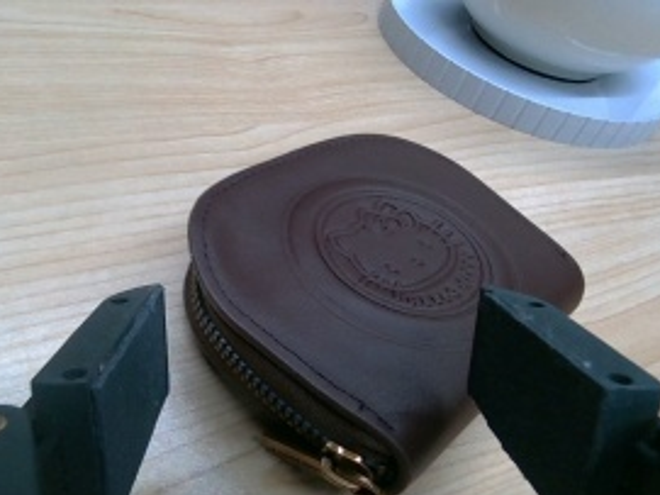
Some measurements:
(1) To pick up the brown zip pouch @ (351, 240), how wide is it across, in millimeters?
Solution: About 82 millimeters.
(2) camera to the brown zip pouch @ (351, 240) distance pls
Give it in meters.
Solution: That's 0.140 meters.
